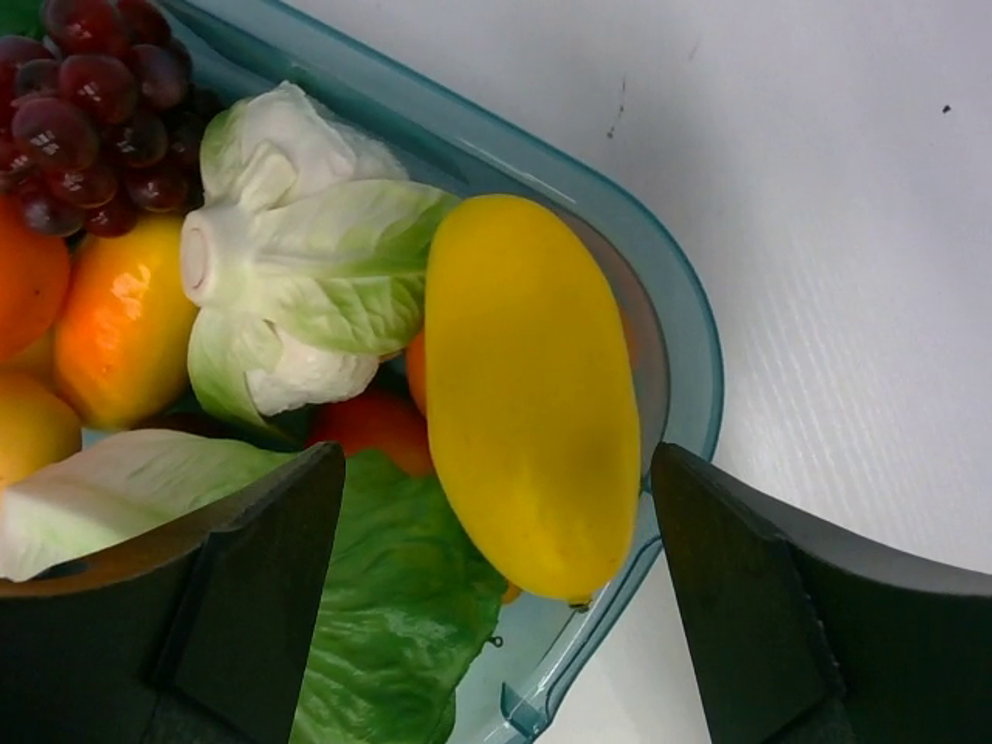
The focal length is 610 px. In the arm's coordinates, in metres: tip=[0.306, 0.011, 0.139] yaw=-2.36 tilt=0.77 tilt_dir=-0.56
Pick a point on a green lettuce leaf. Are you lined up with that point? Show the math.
Green lettuce leaf: pixel (408, 613)
Where the gripper would land, going straight down: (503, 448)
Gap right in the picture ≈ -0.027 m
Gap up in the picture ≈ -0.049 m
Picture right, in the arm's axes = (cos(yaw), sin(yaw)) = (cos(-2.36), sin(-2.36)) = (-0.710, -0.704)
Picture up, in the arm's axes = (-sin(yaw), cos(yaw)) = (0.704, -0.710)
Move = gap right × picture right + gap up × picture up = -0.027 × (-0.710, -0.704) + (-0.049) × (0.704, -0.710) = (-0.015, 0.054) m
New position = tip + move = (0.306, 0.011) + (-0.015, 0.054) = (0.291, 0.065) m
Length of the move = √((-0.015)² + 0.054²) = 0.056 m
Lined up (within 0.02 m)? 0.056 ≥ 0.02, so no
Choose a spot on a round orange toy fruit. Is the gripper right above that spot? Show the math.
Round orange toy fruit: pixel (33, 259)
Where the gripper would land, going straight down: (503, 448)
Gap right in the picture ≈ -0.174 m
Gap up in the picture ≈ 0.054 m
Picture right, in the arm's axes = (cos(yaw), sin(yaw)) = (cos(-2.36), sin(-2.36)) = (-0.710, -0.704)
Picture up, in the arm's axes = (-sin(yaw), cos(yaw)) = (0.704, -0.710)
Move = gap right × picture right + gap up × picture up = -0.174 × (-0.710, -0.704) + 0.054 × (0.704, -0.710) = (0.162, 0.084) m
New position = tip + move = (0.306, 0.011) + (0.162, 0.084) = (0.468, 0.095) m
Length of the move = √(0.162² + 0.084²) = 0.182 m
Lined up (within 0.02 m)? 0.182 ≥ 0.02, so no
